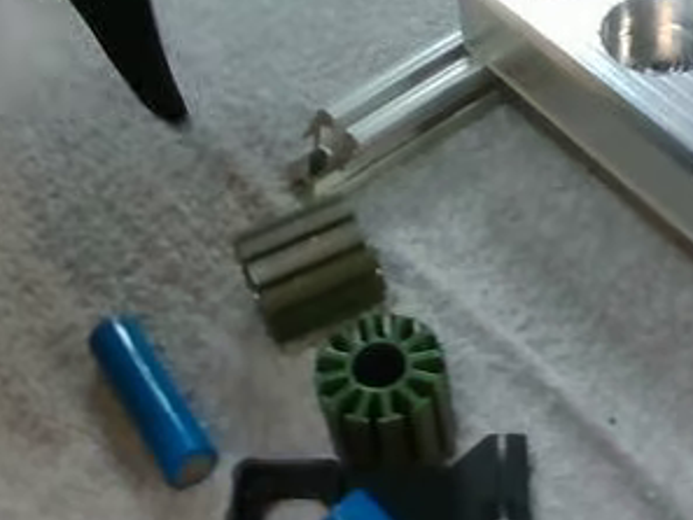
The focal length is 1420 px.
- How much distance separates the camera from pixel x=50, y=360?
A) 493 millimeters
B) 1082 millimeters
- A
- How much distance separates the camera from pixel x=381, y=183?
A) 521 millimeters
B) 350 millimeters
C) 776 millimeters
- A
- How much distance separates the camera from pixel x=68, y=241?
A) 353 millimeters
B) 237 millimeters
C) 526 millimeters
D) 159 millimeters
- C
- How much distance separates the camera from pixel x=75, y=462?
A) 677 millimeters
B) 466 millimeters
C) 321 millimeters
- B
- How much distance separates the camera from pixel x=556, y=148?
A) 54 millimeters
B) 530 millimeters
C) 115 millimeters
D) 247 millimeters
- B
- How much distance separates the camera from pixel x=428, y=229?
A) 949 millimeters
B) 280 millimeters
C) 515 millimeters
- C
